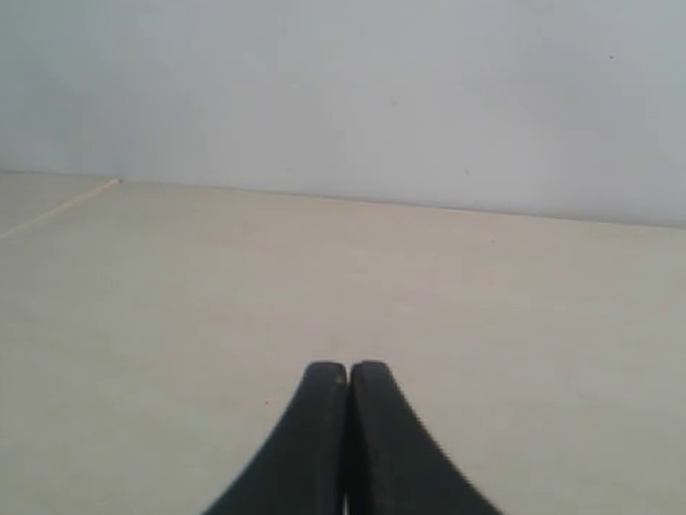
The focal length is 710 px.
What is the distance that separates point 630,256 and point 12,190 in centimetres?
94.0

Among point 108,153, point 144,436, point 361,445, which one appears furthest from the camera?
point 108,153

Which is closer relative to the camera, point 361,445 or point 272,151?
point 361,445

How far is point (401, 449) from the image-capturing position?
3.49 inches

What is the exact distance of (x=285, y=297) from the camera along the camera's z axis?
0.689 m

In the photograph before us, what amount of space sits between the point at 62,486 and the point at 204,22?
57.4cm

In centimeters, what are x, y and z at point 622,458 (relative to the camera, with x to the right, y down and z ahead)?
(16.9, 12.1, 44.2)

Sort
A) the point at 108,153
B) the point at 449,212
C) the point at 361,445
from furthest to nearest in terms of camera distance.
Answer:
the point at 108,153, the point at 449,212, the point at 361,445

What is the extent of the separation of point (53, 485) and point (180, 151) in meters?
0.592

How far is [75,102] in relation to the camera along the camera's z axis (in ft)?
3.483

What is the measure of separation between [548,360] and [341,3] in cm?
44.3

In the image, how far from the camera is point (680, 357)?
51.7 centimetres

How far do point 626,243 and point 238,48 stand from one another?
1.642 ft

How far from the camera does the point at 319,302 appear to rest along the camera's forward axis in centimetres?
66.7

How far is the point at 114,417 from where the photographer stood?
56.3 cm

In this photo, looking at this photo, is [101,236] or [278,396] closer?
[278,396]

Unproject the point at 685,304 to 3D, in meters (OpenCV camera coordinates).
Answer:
(0.273, 0.037, 0.574)

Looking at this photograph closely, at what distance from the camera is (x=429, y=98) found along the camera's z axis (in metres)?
0.765

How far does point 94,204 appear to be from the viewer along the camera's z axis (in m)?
1.016

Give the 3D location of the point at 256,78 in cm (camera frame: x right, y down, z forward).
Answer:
(-10.7, -22.2, 86.9)

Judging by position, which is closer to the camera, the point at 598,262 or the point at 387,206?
the point at 598,262

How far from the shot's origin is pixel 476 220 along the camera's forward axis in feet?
2.536

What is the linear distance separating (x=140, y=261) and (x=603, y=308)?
505mm
